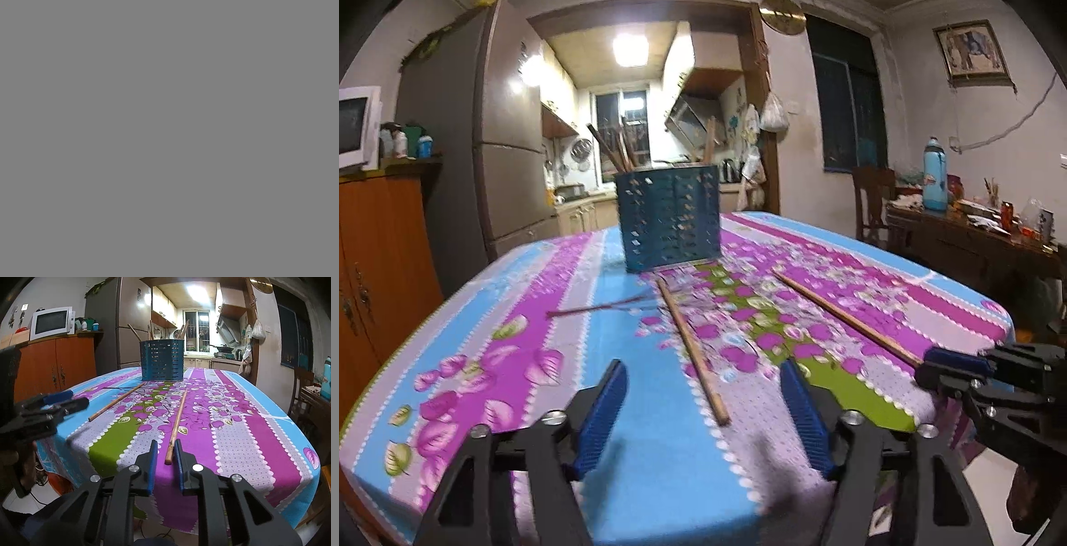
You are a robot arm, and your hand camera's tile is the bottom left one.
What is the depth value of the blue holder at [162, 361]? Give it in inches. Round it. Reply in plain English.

The camera sees the blue holder at [162, 361] at a depth of 15 in.

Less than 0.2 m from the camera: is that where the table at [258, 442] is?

yes

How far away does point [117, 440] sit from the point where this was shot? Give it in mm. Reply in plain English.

The estimated depth of point [117, 440] from the camera is 143 mm.

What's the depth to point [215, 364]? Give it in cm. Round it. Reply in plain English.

Measured from the camera, point [215, 364] is 155 cm away.

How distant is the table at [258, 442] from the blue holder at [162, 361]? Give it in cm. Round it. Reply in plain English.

Going straight from the blue holder at [162, 361] to the table at [258, 442] covers 34 cm.

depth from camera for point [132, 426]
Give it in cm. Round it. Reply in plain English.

Along the camera's viewing axis, point [132, 426] is 17 cm out.

